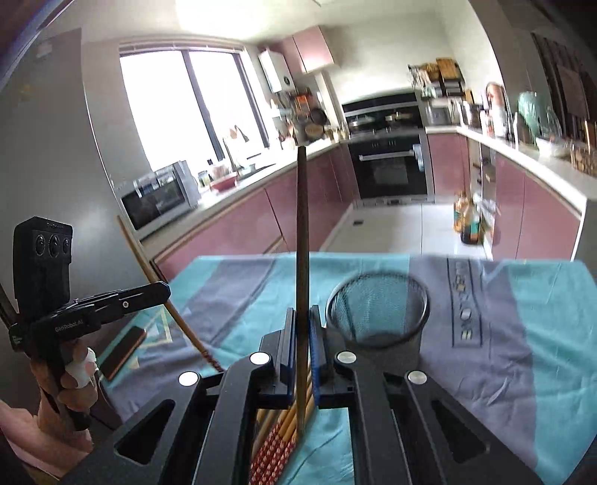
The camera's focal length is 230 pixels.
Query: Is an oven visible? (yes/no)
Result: Yes.
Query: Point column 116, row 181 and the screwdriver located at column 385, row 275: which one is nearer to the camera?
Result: Not found.
